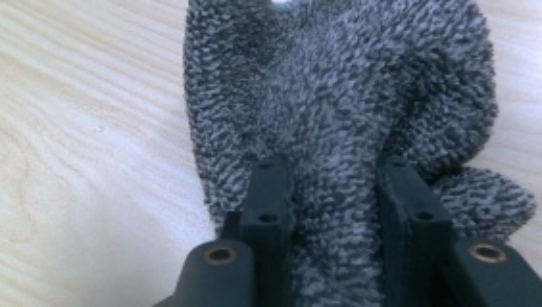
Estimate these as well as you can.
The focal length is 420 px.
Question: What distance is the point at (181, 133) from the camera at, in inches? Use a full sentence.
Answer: The camera sees the point at (181, 133) at a depth of 6.5 inches.

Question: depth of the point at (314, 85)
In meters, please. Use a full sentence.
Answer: The distance from the camera to the point at (314, 85) is 0.098 meters.

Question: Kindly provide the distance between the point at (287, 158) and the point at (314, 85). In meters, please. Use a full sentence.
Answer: The point at (314, 85) lies at a distance from the point at (287, 158) of about 0.018 meters.

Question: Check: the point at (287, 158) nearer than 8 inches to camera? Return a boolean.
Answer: true

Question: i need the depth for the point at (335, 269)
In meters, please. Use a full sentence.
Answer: The distance from the camera to the point at (335, 269) is 0.084 meters.

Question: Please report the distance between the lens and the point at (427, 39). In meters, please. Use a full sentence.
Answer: The distance from the camera to the point at (427, 39) is 0.090 meters.

